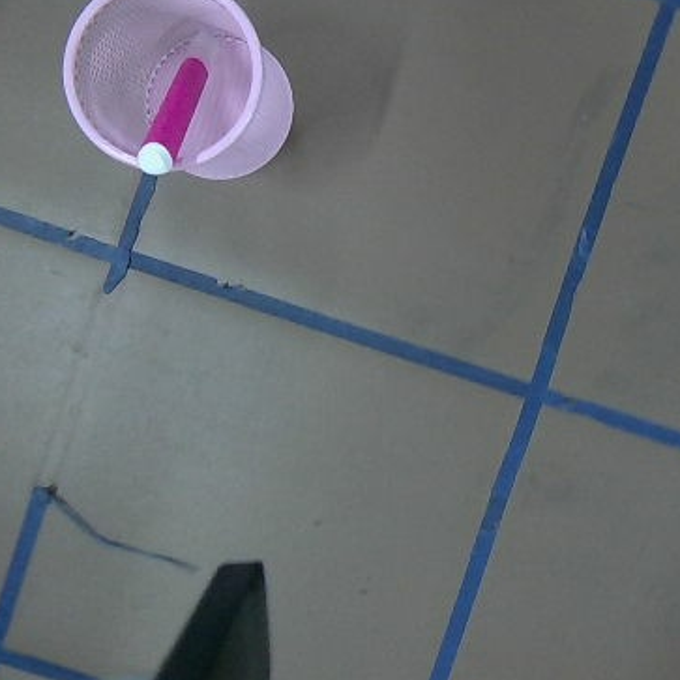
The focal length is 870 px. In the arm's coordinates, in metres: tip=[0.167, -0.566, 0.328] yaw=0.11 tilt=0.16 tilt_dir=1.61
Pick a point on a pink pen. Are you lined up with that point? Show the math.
Pink pen: pixel (167, 132)
Spot straight below the gripper: (479, 394)
Offset right in the image: about -0.137 m
Offset up in the image: about 0.131 m
Image right, in the arm's axes = (cos(yaw), sin(yaw)) = (cos(0.11), sin(0.11)) = (0.994, 0.110)
Image up, in the arm's axes = (-sin(yaw), cos(yaw)) = (-0.110, 0.994)
Move = offset right * image right + offset up * image up = -0.137 * (0.994, 0.110) + 0.131 * (-0.110, 0.994) = (-0.151, 0.115) m
New position = tip + move = (0.167, -0.566) + (-0.151, 0.115) = (0.016, -0.451) m
Distance to move = sqrt((-0.151)^2 + 0.115^2) = 0.190 m
Lined up (within 0.02 m)? 0.190 >= 0.02, so no
